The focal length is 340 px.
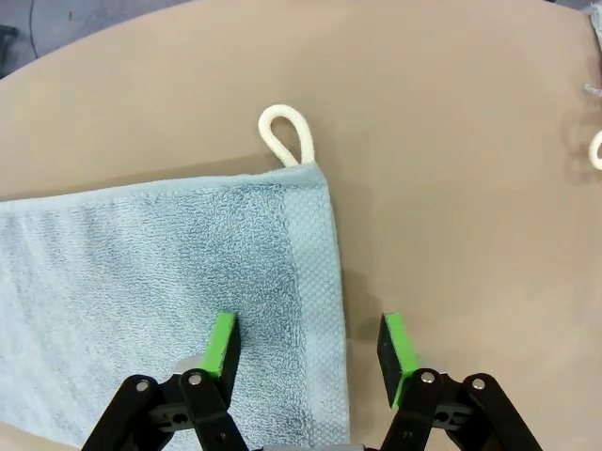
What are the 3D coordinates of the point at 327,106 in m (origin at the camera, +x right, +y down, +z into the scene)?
(0.011, -0.054, 0.139)

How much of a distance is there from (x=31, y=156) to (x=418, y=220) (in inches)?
8.29

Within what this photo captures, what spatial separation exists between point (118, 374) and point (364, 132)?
186 mm

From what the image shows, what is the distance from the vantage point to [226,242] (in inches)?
5.87

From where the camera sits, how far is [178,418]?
3.59 inches

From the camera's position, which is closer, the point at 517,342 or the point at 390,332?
the point at 390,332

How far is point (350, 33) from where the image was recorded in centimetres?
13.3

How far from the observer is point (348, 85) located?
13.7 centimetres

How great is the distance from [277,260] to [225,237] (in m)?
0.026

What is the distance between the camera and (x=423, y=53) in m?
0.132

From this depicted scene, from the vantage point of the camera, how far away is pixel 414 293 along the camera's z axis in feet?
0.500

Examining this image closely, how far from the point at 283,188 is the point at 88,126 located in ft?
0.352

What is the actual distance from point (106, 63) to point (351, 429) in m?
0.237

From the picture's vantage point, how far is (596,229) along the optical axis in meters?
0.142

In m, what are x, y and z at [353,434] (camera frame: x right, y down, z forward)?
(0.029, 0.115, 0.170)

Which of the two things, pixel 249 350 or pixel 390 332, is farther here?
pixel 249 350

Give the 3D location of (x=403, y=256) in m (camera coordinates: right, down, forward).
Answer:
(0.046, 0.010, 0.149)

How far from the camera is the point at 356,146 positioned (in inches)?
5.58

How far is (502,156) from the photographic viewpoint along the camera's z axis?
0.139 metres

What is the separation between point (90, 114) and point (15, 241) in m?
0.096

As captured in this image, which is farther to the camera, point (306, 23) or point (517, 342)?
point (517, 342)
